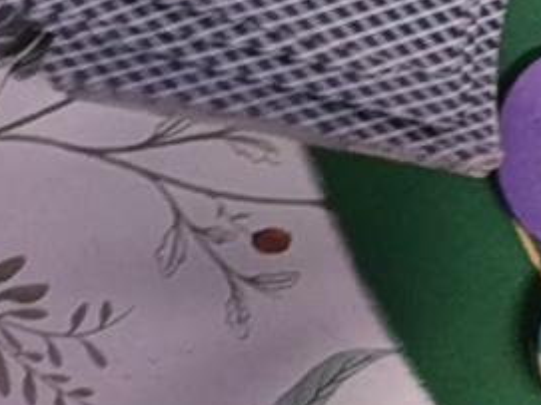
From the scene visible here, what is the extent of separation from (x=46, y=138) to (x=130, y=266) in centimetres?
3.2

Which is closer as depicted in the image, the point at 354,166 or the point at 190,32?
the point at 190,32

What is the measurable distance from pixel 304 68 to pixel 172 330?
0.062 metres

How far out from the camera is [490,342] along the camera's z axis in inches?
5.67

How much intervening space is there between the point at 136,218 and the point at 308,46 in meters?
0.052

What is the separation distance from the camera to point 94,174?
14.0 centimetres

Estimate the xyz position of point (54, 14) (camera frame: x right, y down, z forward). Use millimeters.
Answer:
(-40, -34, 119)

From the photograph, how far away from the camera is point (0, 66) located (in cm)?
12.8

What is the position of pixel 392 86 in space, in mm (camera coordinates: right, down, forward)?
(22, -21, 119)

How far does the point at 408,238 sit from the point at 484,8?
0.051 m

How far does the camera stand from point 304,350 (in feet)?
0.472

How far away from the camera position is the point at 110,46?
0.118m

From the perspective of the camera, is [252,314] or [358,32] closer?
[358,32]

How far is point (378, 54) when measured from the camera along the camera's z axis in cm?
12.0

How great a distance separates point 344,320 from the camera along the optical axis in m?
0.144

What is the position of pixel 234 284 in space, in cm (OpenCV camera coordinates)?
(-0.8, 1.7, 14.3)

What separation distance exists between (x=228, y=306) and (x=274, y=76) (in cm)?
5.1

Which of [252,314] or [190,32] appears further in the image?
[252,314]

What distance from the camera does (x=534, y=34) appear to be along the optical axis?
142mm

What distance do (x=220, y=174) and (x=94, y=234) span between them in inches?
1.16

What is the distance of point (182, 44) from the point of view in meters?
0.119
